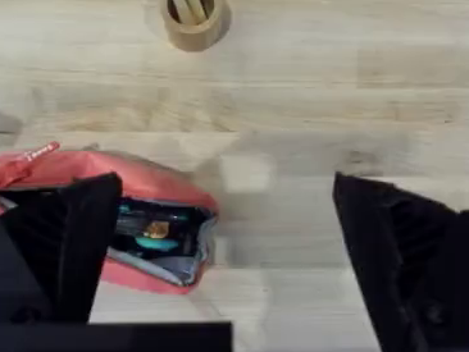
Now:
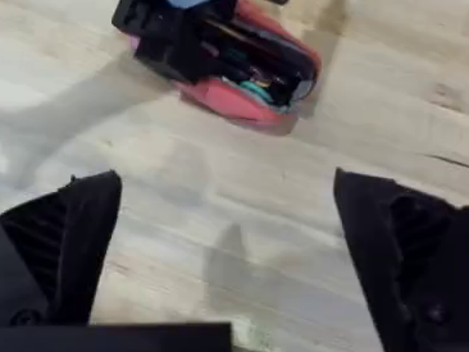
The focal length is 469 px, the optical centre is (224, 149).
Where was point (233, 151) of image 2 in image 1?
[157, 306]
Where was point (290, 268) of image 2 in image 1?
out of view
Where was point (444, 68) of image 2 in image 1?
[350, 132]
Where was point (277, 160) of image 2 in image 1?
[207, 299]
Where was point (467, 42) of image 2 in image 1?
[366, 94]
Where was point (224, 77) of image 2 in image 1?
[114, 246]
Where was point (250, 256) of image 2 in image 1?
out of view
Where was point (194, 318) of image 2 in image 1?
out of view
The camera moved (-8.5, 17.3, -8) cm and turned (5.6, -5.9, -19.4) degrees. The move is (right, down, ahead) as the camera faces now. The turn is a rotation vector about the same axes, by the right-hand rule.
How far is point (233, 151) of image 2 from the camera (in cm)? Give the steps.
In image 1: (157, 306)
Lens distortion: small
Without the rotation = (157, 306) rotated by (-5.6, 5.9, 19.4) degrees = (146, 331)
Parallax in y = 331 - 151 = 180 px
Pixels from centre = 331 - 149 = 182 px
Depth = (focal length * move down - pixels from centre * move ahead) / parallax = (469 * 17.3 - 182 * (-8)) / 180 = (8113.7 - (-1456)) / 180 = 9569.7 / 180 = 53.2 cm
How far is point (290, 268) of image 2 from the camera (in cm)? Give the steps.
In image 1: out of view, so can't triangulate
Depth by eye: about 50.7 cm
